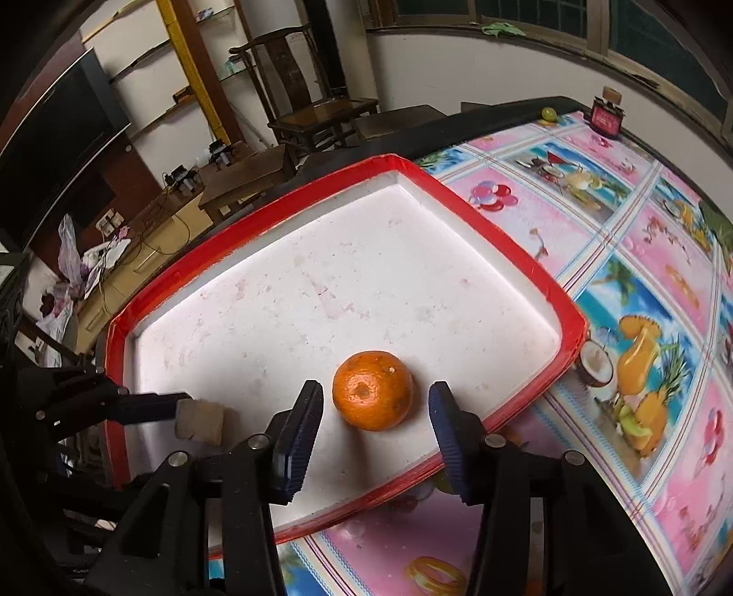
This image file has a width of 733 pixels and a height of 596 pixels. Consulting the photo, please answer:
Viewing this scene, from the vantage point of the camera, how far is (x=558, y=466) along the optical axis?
0.061 m

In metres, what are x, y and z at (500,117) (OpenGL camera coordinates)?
(0.180, 0.283, -0.300)

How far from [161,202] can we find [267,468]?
189.8cm

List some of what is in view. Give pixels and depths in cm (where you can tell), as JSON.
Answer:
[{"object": "red box", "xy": [605, 116]}, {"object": "small yellow-green fruit", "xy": [548, 113], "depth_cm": 28.2}]

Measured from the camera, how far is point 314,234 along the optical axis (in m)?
0.214

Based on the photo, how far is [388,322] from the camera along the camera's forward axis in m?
0.164

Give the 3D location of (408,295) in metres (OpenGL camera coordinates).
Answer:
(0.021, 0.012, -0.171)

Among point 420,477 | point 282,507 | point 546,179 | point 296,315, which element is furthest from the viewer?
point 546,179

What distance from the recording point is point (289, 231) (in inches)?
8.63

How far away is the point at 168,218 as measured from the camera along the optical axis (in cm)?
115.1

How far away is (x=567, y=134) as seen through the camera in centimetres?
27.1

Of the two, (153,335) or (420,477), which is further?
(153,335)

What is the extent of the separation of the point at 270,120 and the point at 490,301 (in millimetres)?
1543

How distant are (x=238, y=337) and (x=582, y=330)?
8.14 inches

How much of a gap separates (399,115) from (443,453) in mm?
1211

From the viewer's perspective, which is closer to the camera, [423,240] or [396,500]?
[396,500]

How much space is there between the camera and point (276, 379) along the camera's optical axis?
0.155 metres

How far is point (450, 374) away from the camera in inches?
5.65
